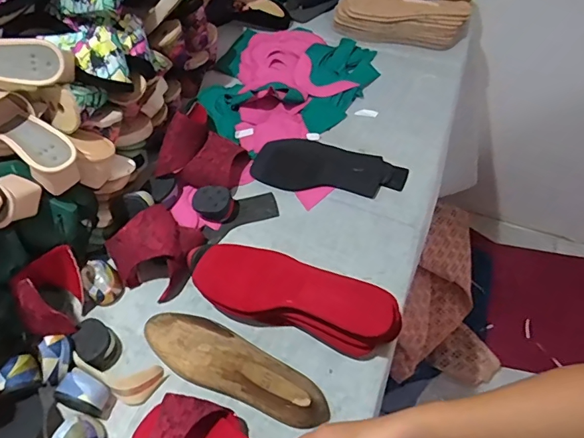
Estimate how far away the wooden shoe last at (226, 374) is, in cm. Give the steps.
Endpoints: (145, 322), (330, 416)
Physical size ~ 25.1 cm
Size in pixels = sqrt((330 - 145)**2 + (416 - 322)**2) = 208 px
Focal length ~ 450 px
Depth = focal length * physical size / size in pixels = 450 * 25.1 / 208 = 54.3 cm
